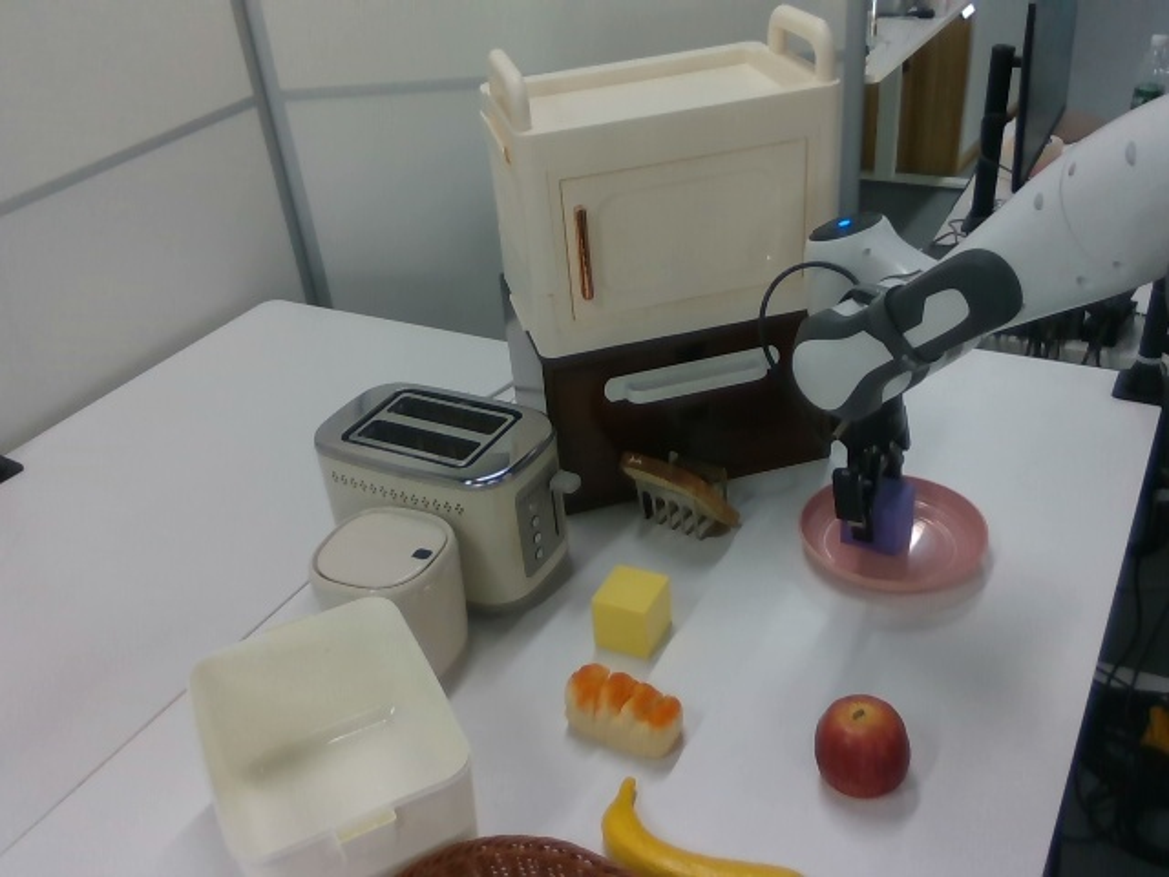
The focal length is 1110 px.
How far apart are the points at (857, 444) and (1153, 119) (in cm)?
49.6
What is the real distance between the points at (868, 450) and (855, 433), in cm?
2.8
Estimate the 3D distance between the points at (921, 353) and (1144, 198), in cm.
21.2
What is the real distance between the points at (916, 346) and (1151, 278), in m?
0.174
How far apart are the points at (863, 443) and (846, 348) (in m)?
0.229
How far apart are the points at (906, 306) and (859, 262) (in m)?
0.168
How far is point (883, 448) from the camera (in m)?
1.172
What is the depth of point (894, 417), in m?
1.120
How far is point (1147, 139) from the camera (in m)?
0.686
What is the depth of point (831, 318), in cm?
94.9
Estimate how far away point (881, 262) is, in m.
1.002
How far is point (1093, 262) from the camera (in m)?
0.752
